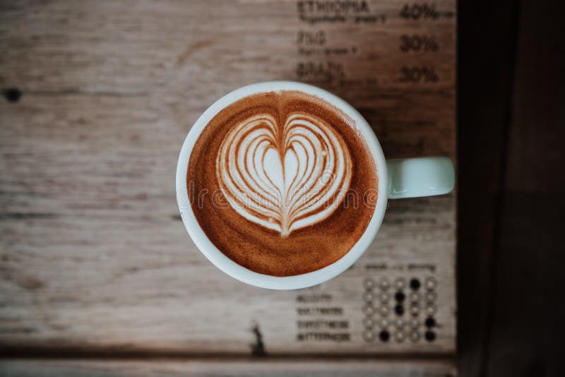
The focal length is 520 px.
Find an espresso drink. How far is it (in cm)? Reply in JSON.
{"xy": [282, 183], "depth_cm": 23.6}
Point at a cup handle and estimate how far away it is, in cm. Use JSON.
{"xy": [419, 177], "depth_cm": 22.0}
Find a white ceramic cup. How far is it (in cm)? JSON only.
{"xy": [386, 172], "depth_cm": 22.0}
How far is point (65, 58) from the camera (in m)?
0.27
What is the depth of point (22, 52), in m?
0.27
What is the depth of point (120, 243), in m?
0.27
